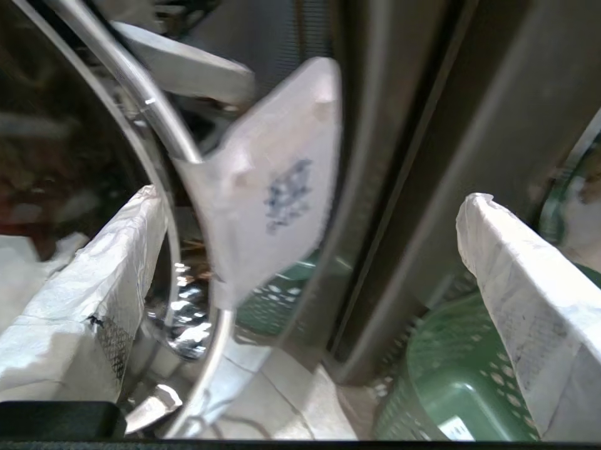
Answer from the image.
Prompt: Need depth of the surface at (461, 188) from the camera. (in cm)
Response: 29.7

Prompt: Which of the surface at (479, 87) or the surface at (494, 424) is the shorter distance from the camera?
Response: surface at (479, 87)

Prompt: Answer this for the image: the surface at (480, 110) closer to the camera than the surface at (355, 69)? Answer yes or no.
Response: No

